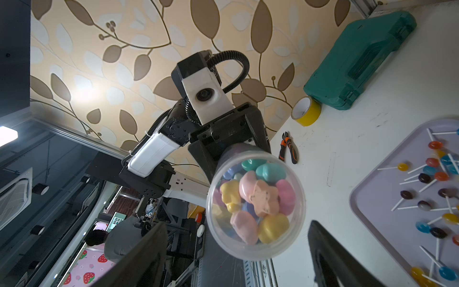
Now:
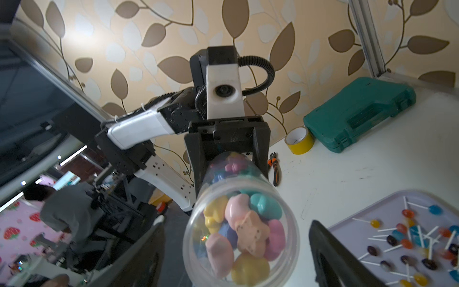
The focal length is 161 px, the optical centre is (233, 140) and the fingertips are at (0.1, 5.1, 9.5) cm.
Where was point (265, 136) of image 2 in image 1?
[257, 118]
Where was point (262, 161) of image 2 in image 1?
[260, 141]
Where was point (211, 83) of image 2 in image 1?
[190, 93]
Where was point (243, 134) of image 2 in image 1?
[238, 124]
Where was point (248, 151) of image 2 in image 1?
[249, 138]
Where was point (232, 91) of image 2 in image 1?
[212, 92]
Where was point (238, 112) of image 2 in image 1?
[227, 107]
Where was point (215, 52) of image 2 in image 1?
[185, 65]
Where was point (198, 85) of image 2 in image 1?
[186, 97]
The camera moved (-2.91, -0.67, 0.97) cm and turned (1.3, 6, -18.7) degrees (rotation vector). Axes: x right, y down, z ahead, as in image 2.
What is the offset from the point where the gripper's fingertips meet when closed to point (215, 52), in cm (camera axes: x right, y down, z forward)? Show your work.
In image 1: (185, 65)
Lens distortion: small, but non-square pixels can throw off triangulation
Estimated depth ≈ 17.2 cm
Right of the camera ≈ -1.9 cm
Down from the camera ≈ -8.7 cm
Offset = (right, down, depth) − fingertips = (-1.9, -8.7, 17.2) − (0.1, 5.1, 9.5) = (-2.0, -13.8, 7.7) cm
If I closed now, would that point be between the fingertips? no
